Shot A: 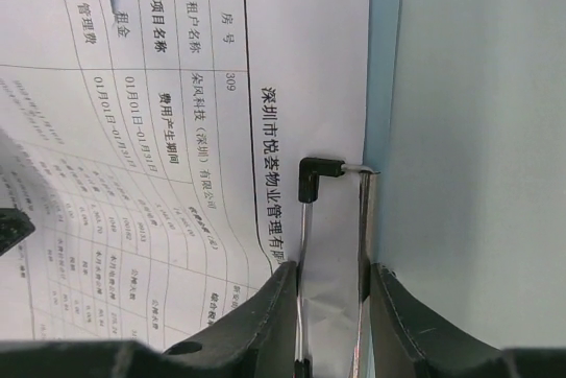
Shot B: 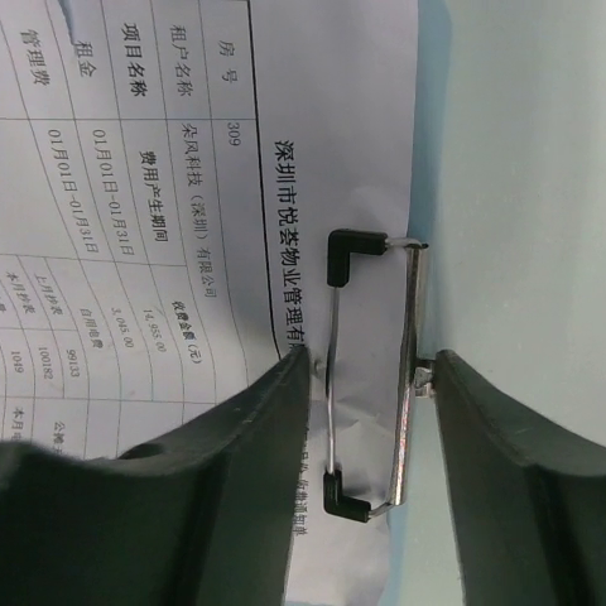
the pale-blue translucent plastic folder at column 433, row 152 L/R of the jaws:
right
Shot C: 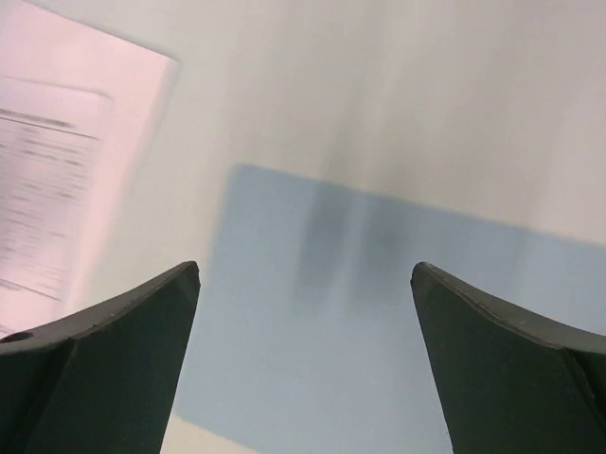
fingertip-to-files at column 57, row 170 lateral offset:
left by 23.1cm
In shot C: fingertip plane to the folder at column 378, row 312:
4.3cm
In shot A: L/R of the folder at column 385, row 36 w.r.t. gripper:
right
